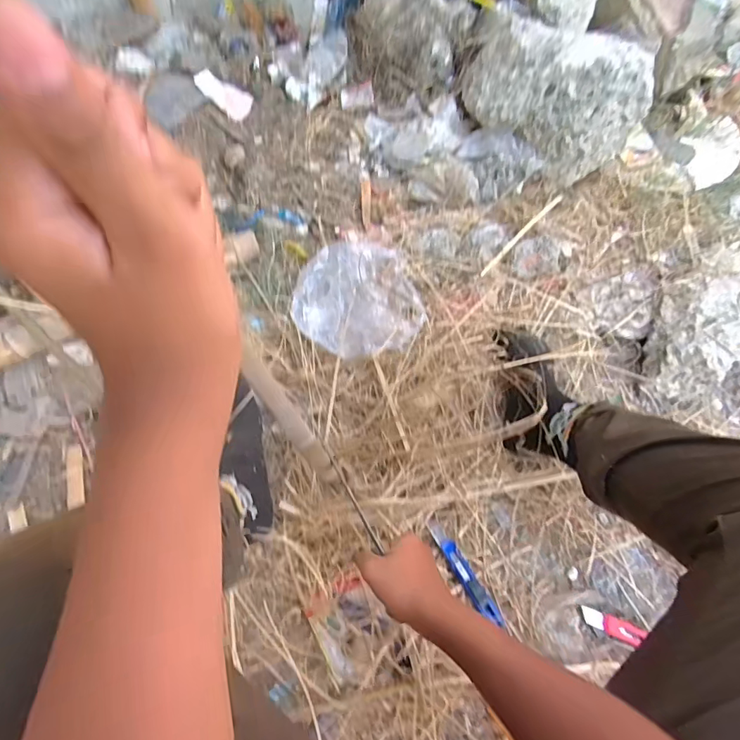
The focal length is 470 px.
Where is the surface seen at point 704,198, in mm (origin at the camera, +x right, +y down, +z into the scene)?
(702, -360, 985)

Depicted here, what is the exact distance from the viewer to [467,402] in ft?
2.442

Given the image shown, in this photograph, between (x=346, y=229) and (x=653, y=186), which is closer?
(x=346, y=229)

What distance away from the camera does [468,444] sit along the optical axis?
703 millimetres

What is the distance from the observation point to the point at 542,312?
2.786 feet

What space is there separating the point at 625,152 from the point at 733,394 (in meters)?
0.562

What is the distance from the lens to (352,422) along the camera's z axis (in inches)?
29.19

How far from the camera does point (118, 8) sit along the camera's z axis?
107.3 centimetres

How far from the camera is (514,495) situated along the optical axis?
711 mm

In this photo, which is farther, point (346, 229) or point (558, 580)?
point (346, 229)

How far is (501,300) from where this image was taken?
85.5 cm

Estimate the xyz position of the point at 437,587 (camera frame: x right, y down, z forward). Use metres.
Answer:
(0.064, 0.208, 0.450)

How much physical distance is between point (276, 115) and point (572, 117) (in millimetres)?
601

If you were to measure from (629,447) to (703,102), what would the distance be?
3.238 feet

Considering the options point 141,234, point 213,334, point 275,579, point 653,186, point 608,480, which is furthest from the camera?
point 653,186

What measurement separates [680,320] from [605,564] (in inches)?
16.70

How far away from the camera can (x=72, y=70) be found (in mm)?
121

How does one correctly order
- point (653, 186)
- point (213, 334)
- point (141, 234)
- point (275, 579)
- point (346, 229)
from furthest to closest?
point (653, 186) → point (346, 229) → point (275, 579) → point (213, 334) → point (141, 234)

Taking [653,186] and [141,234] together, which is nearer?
[141,234]

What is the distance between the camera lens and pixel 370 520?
24.48 inches

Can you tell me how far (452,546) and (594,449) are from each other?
0.774 feet

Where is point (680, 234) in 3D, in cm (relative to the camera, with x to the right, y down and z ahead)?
(63.6, -27.8, 96.3)

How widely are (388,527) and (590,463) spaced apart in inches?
10.47
